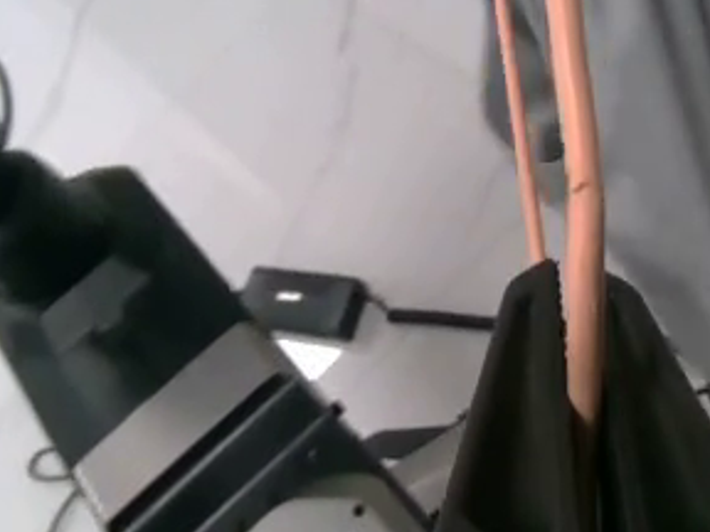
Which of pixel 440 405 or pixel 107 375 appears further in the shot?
pixel 440 405

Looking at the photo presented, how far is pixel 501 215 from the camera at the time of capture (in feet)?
4.20

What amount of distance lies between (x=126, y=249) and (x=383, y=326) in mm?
732

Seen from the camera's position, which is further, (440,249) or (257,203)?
(257,203)

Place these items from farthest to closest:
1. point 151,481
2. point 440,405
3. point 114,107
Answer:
point 114,107 → point 440,405 → point 151,481

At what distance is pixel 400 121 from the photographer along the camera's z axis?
1.47 m

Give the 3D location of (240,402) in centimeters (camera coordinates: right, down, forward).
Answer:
(-6.6, 8.3, 49.6)

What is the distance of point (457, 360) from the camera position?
1201mm

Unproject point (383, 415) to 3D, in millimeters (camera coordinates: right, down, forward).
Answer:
(47, 227, 1218)

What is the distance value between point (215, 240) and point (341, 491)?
110.2 cm

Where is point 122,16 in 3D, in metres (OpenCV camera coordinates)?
(-0.512, -0.564, 1.956)

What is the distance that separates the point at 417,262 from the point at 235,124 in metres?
0.54

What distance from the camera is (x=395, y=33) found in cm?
157.5

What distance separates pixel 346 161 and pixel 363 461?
1036 millimetres

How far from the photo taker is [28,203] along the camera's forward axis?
0.55m

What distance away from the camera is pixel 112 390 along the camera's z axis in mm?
538

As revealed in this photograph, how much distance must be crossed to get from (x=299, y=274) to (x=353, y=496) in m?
0.93

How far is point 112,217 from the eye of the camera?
1.998 feet

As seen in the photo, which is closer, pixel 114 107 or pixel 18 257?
pixel 18 257

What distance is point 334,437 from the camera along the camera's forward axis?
498 millimetres

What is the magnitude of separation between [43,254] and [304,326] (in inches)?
30.74

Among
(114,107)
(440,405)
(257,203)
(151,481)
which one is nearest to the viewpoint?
(151,481)

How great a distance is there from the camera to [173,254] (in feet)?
1.92
